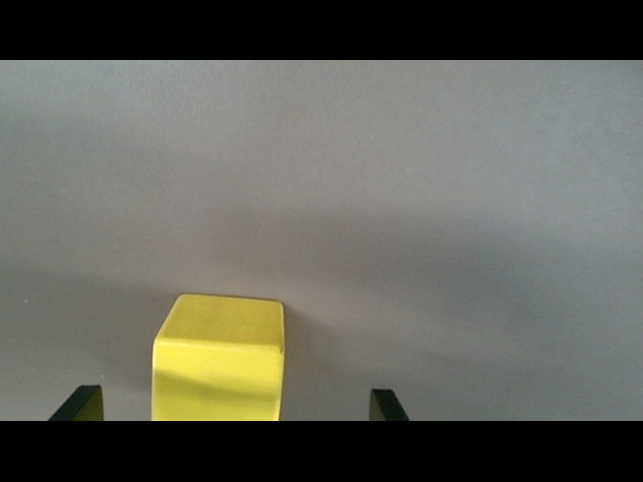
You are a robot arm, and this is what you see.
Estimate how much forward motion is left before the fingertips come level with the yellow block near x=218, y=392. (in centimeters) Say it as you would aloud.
One centimetre
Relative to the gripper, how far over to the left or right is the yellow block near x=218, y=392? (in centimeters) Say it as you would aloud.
Left by one centimetre
